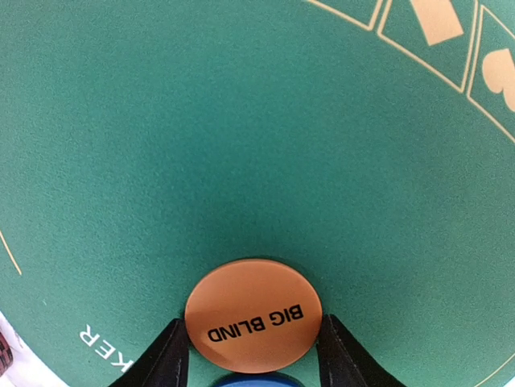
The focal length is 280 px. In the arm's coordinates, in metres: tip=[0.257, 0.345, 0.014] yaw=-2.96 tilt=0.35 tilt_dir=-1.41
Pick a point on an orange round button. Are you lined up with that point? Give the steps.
Orange round button: at (254, 310)
Spot straight below the gripper: (254, 332)
Error right in the image ~ 0.000 m
Error up in the image ~ 0.012 m
Image right, in the arm's axes = (cos(yaw), sin(yaw)) = (cos(-2.96), sin(-2.96)) = (-0.984, -0.181)
Image up, in the arm's axes = (-sin(yaw), cos(yaw)) = (0.181, -0.984)
Move = error right * image right + error up * image up = 0.000 * (-0.984, -0.181) + 0.012 * (0.181, -0.984) = (0.002, -0.012) m
New position = tip + move = (0.257, 0.345) + (0.002, -0.012) = (0.259, 0.333) m
Length of the move = sqrt(0.002**2 + (-0.012)**2) = 0.012 m
Lined up (within 0.02 m)? 0.012 < 0.02, so yes
